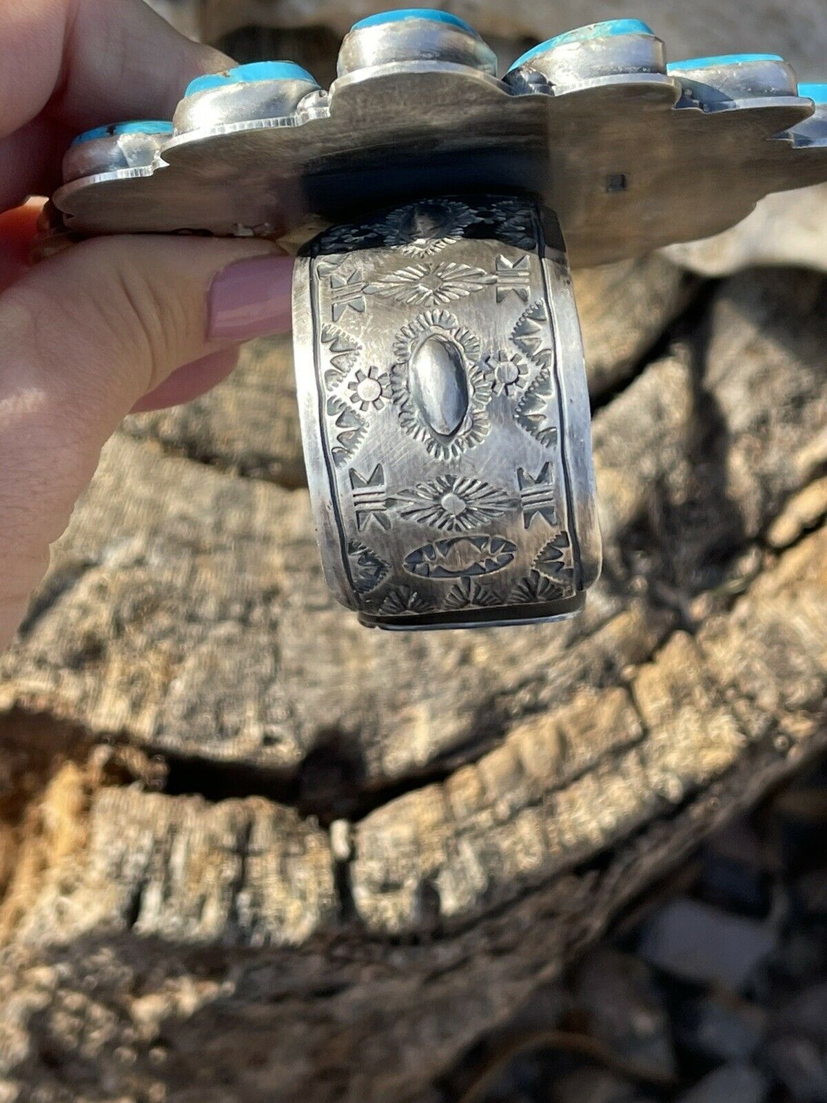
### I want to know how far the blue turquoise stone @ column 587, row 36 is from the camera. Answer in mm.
I'd estimate 185 mm.

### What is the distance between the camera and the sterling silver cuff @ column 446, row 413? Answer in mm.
The camera is 201 mm from the sterling silver cuff @ column 446, row 413.

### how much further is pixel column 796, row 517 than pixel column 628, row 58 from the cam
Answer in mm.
About 104 mm.

